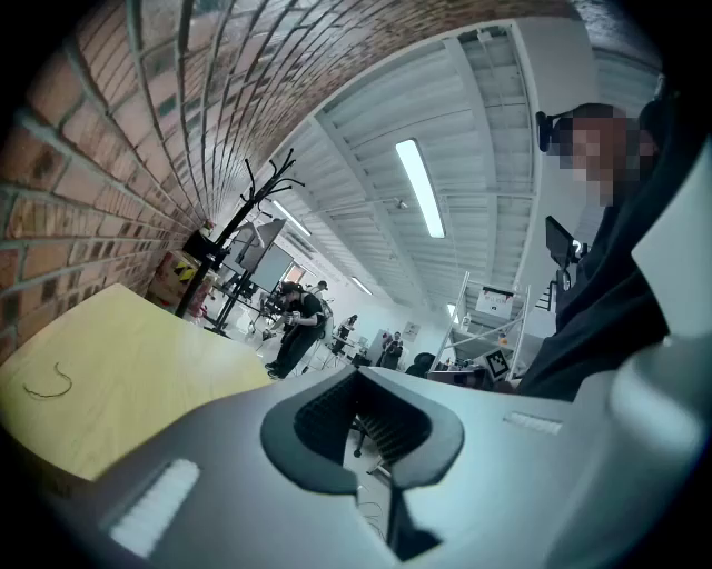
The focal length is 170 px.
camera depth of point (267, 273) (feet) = 10.1
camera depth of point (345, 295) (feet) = 14.8
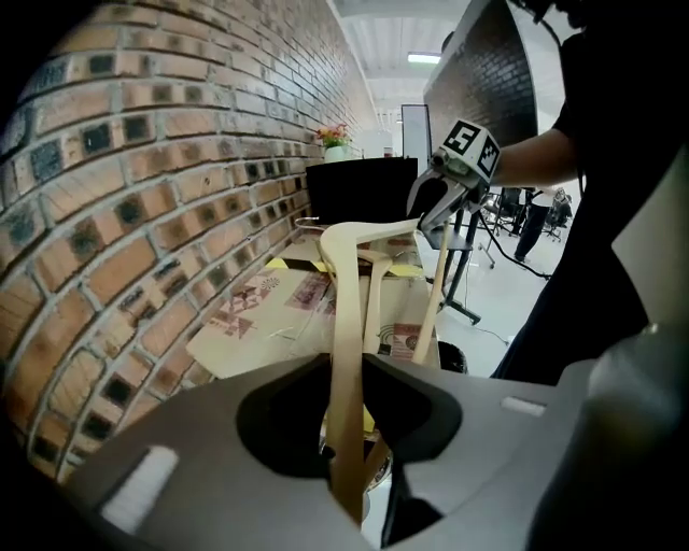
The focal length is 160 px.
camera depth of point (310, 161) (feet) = 1.9
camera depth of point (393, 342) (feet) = 0.7
